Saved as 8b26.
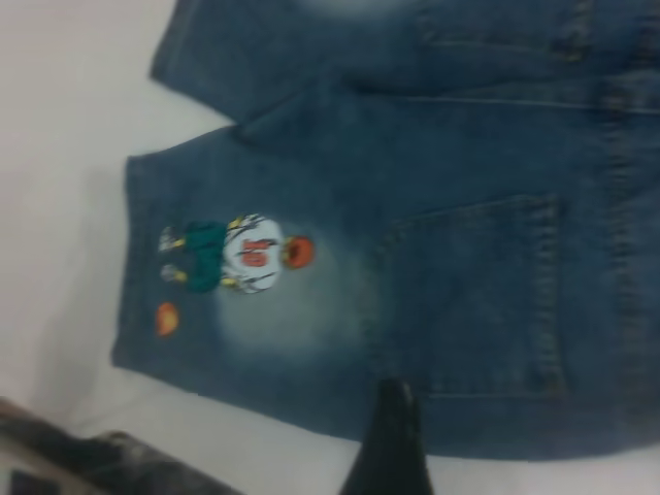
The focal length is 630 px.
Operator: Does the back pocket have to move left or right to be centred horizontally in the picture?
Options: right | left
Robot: left
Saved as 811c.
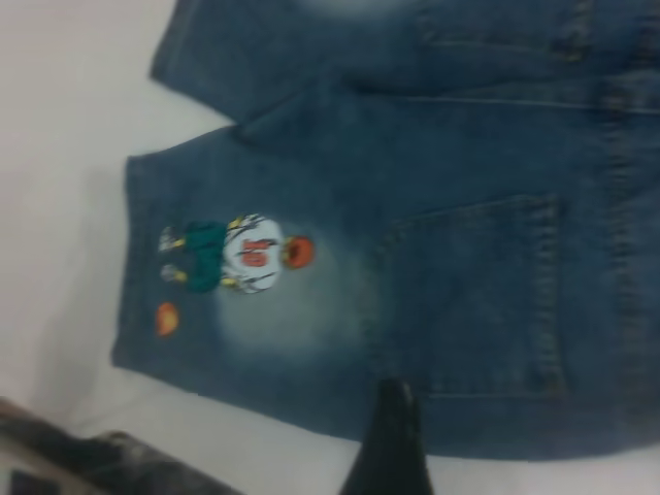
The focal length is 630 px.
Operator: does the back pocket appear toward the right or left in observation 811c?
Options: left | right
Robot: right
